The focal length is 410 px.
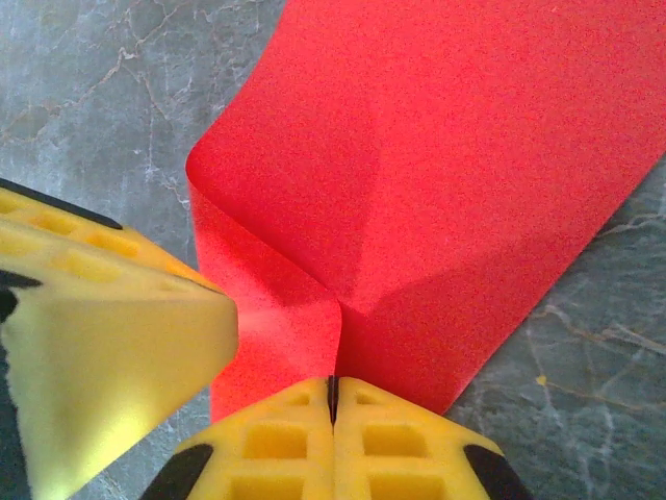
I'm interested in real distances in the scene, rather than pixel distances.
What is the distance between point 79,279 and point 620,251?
88mm

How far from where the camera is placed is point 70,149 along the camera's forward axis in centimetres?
18.1

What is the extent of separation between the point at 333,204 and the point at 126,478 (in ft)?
0.431

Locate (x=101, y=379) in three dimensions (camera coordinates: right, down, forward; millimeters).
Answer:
(-36, 21, 62)

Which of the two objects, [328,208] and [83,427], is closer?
[83,427]

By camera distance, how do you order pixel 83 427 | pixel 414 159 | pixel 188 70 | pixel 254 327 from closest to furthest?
pixel 83 427 < pixel 414 159 < pixel 254 327 < pixel 188 70

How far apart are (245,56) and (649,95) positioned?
0.327 ft

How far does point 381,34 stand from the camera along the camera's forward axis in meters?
0.094

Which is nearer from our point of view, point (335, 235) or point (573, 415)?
point (573, 415)

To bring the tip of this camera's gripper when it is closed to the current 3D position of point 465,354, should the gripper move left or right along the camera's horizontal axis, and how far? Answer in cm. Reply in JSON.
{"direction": "right", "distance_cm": 2.5}

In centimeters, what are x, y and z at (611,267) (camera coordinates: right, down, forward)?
(4.6, 0.3, 6.8)

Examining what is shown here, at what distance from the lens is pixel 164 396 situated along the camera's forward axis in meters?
0.072

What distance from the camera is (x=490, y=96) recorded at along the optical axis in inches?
3.12

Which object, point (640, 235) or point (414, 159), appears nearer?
point (640, 235)

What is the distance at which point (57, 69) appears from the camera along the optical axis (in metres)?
0.191

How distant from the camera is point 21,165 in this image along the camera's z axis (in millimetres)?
212

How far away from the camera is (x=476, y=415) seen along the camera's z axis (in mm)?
79

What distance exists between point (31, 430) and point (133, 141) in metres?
0.119

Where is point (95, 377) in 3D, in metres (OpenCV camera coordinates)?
(-0.037, 0.020, 0.061)

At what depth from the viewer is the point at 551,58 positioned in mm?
74

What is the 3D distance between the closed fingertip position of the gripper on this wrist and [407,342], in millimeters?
22

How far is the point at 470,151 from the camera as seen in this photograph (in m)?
0.081

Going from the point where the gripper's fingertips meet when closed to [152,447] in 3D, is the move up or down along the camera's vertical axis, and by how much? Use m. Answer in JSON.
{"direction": "down", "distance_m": 0.034}

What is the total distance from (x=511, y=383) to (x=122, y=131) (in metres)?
0.158

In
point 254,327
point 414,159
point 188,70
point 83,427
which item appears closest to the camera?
point 83,427

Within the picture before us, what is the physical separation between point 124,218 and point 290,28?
0.095m

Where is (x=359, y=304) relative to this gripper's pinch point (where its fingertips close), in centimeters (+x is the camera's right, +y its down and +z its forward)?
(0.5, -2.2, 0.0)
